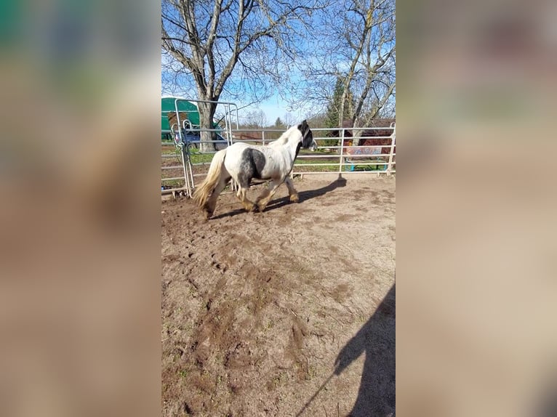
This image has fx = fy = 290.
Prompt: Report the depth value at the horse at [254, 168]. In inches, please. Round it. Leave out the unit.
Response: 172

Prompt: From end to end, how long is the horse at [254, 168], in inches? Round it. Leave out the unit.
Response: 80

